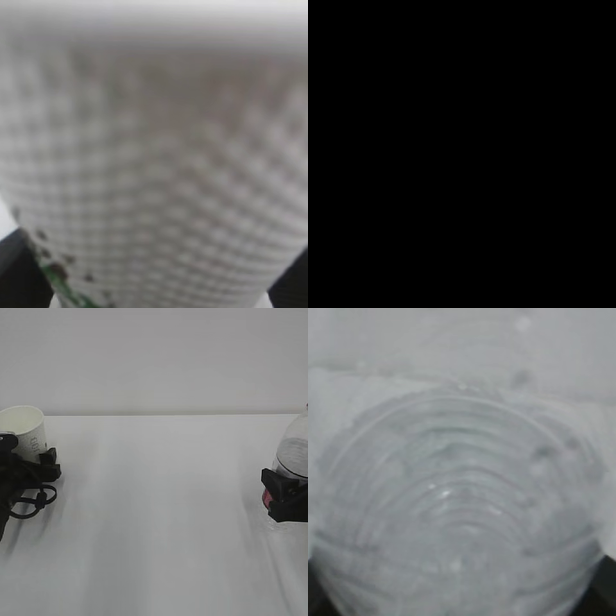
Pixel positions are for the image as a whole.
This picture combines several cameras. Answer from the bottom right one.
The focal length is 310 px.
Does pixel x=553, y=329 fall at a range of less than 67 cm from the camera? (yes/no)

yes

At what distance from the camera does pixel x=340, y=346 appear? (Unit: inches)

17.0 in.

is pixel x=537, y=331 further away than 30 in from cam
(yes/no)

no

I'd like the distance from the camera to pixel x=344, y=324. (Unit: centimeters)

I'd estimate 41.2 cm.

